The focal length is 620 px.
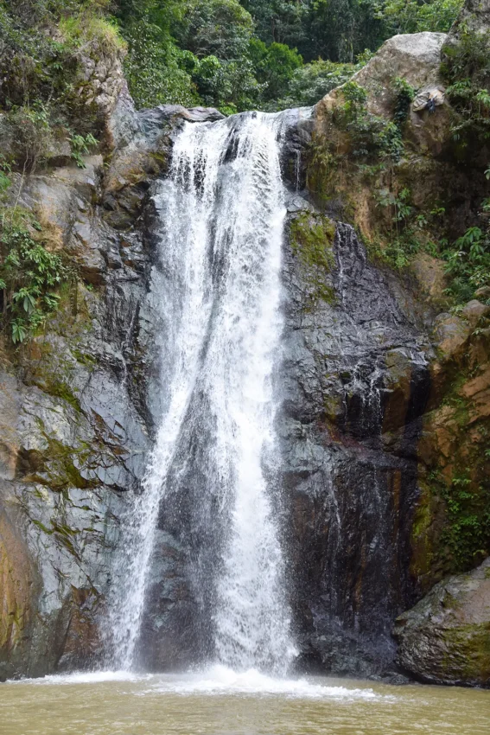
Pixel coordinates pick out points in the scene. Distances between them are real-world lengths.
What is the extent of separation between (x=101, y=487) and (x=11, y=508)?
1.48 metres

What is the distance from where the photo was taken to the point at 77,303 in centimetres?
1184

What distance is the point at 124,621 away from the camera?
916 cm

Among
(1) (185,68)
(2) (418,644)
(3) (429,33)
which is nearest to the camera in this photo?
(2) (418,644)

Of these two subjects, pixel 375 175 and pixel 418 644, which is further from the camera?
pixel 375 175

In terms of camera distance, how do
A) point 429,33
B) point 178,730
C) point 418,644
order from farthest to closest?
point 429,33 > point 418,644 > point 178,730

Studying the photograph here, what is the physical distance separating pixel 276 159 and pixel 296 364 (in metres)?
5.72

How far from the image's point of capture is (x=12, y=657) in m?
8.12

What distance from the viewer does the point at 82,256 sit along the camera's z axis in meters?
12.3

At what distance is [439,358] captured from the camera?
427 inches

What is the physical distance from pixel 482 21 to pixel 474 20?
0.59 ft

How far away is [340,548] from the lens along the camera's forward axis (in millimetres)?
9867

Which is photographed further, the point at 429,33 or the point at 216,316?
the point at 429,33

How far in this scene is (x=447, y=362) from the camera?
1080cm

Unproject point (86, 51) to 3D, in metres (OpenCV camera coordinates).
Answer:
(-3.58, -7.14, 14.01)

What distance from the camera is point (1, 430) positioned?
9.73 m

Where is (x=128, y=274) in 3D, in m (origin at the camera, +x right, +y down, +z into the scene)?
(-2.39, -1.91, 12.71)

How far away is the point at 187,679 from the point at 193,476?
10.4 feet

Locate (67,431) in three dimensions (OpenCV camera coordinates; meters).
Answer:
(-2.96, 1.06, 10.35)

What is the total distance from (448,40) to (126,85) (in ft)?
25.6

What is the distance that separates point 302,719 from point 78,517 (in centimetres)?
506

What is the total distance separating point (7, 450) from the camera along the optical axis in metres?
9.62

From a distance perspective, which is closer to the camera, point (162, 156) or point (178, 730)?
point (178, 730)
